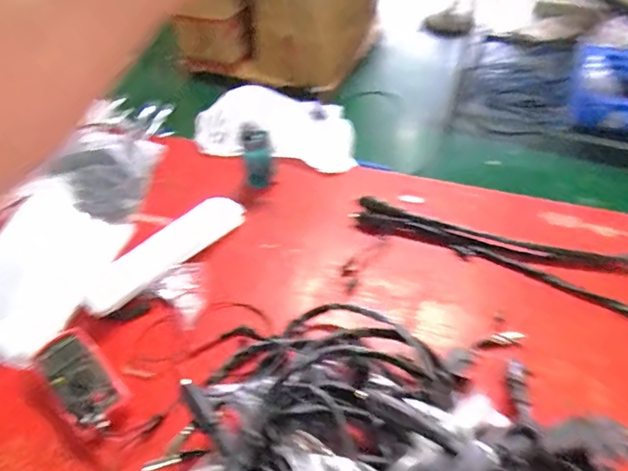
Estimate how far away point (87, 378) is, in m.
0.776
